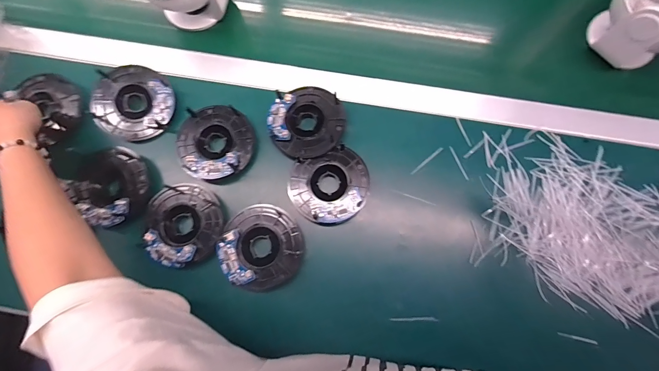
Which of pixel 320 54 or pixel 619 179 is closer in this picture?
pixel 619 179

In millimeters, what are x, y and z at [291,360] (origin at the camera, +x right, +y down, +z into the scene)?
(-35, 161, 287)

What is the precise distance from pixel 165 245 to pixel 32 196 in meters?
0.132

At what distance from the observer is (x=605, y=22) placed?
42.8cm

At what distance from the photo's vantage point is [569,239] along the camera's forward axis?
40.0 cm

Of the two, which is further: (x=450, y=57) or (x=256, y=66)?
(x=450, y=57)

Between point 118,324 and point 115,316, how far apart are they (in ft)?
0.036

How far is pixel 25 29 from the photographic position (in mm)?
495

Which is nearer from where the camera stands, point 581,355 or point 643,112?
point 581,355

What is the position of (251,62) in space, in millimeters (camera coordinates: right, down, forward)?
(-115, -182, 462)

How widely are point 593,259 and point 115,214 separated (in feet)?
1.987

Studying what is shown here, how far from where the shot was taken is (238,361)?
25.7 cm

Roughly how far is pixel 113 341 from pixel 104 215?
0.758ft

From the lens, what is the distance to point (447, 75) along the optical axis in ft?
3.800

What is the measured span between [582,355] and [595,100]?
0.723 meters

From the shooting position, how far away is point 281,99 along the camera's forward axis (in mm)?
417

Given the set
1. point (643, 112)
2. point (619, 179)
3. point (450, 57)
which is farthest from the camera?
point (450, 57)

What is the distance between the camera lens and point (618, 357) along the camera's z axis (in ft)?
1.231

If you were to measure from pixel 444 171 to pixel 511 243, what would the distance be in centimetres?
12.3

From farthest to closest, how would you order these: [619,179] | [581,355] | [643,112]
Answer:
[643,112], [619,179], [581,355]

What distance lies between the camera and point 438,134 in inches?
16.97

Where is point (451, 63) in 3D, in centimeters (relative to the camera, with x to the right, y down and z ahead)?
(45.0, -45.0, 115.0)

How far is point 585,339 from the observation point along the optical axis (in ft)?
1.251
